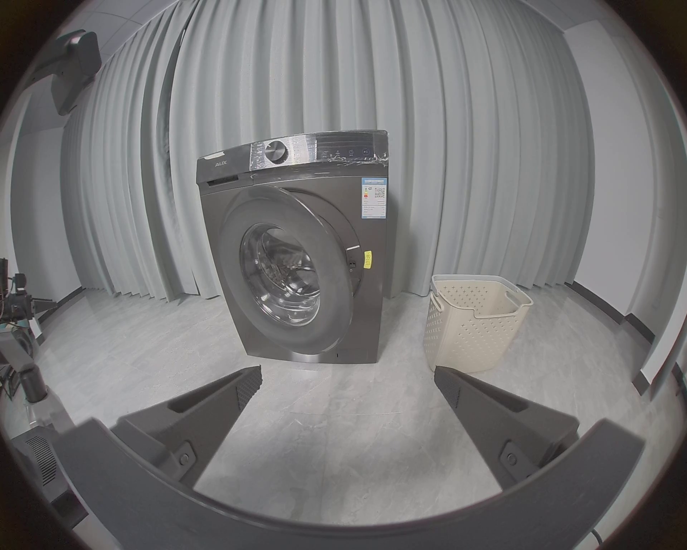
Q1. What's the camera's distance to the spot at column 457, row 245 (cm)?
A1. 106.7 cm

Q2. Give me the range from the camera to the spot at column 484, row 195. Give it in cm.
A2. 93.7 cm

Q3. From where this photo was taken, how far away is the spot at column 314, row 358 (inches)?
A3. 29.2 in

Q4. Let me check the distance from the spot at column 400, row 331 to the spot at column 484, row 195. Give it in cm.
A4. 98.6 cm

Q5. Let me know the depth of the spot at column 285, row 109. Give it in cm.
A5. 75.6 cm

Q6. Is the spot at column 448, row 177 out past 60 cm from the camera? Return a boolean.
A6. True

